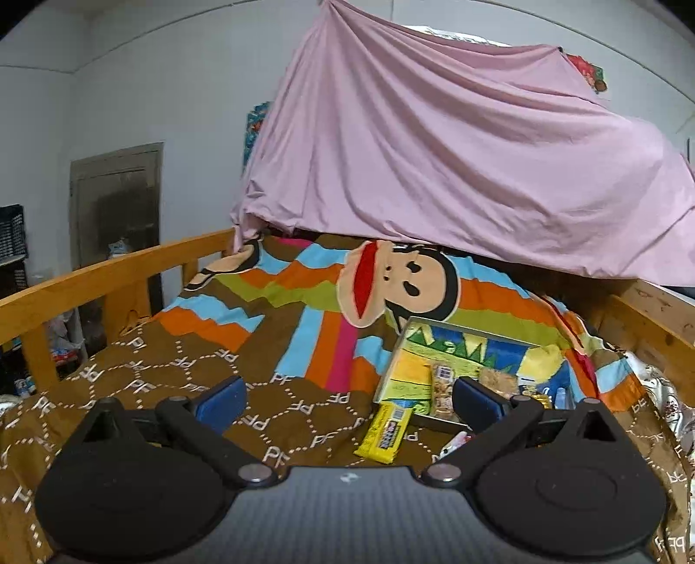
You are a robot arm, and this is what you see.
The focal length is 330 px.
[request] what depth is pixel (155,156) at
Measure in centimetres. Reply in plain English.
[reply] In camera coordinates, pixel (155,156) has a depth of 123.5cm.
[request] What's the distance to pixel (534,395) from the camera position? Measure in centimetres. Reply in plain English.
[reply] Pixel (534,395) lies at roughly 48.8cm from the camera.
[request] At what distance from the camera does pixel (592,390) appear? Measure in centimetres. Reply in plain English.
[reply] Looking through the camera, pixel (592,390) is about 49.1cm away.
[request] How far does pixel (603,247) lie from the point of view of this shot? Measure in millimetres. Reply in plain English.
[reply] From the lens, pixel (603,247) is about 644mm away.
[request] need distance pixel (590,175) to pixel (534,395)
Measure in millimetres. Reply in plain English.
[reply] Going straight from pixel (590,175) to pixel (534,395) covers 595mm.
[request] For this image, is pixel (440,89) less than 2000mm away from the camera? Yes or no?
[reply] yes
